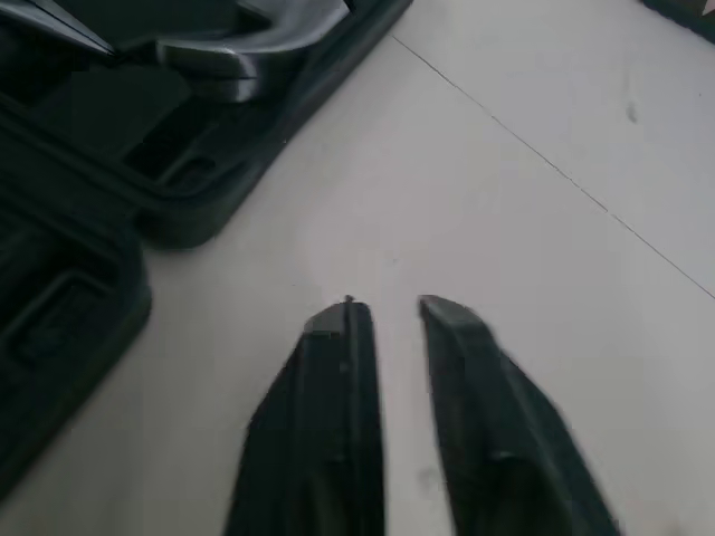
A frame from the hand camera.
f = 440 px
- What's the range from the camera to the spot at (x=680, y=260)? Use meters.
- 0.178 m
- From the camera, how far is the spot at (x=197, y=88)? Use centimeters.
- 13.7 cm
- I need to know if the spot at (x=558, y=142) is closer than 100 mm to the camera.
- No
